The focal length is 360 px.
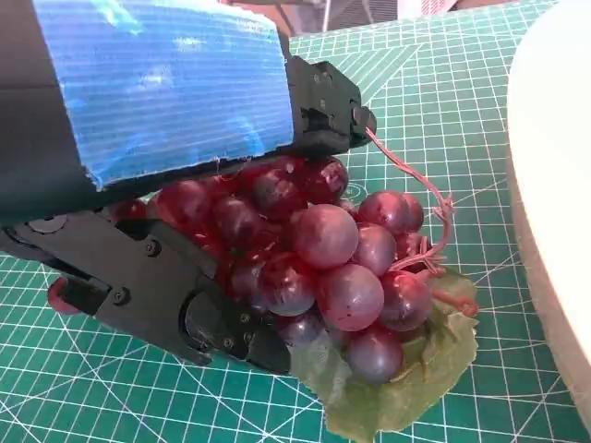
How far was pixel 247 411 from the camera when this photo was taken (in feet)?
0.424

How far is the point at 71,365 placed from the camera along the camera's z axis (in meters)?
0.159

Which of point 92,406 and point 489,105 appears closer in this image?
point 92,406

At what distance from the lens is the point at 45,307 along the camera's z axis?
0.606ft

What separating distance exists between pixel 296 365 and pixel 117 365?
3.19 inches

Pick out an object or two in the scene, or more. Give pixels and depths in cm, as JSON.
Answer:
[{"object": "green leaf", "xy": [406, 387], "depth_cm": 11.5}]

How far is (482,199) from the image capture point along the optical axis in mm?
162

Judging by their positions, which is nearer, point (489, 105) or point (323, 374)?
point (323, 374)

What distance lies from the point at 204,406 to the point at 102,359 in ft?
0.186

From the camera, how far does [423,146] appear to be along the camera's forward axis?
0.631ft

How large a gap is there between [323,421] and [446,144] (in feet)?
0.479

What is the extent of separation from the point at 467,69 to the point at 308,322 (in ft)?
0.660

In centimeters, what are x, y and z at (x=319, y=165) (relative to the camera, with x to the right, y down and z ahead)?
(0.9, -2.1, 12.8)

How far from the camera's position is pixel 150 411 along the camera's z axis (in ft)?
0.452

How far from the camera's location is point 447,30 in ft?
0.875

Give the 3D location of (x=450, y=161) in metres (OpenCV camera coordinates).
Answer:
(0.078, -0.032, 0.182)

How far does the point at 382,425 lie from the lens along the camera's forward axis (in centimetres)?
11.2
